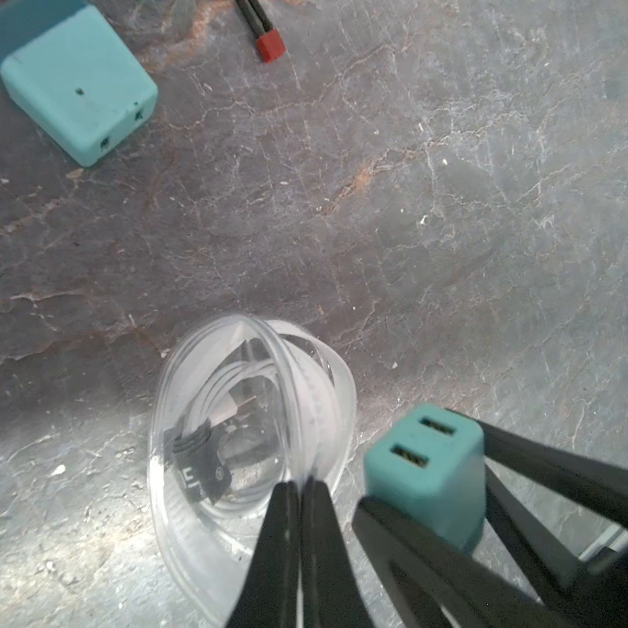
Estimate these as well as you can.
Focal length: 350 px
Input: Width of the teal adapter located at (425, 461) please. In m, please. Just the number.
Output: 0.040
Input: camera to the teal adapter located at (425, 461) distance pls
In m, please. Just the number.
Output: 0.112
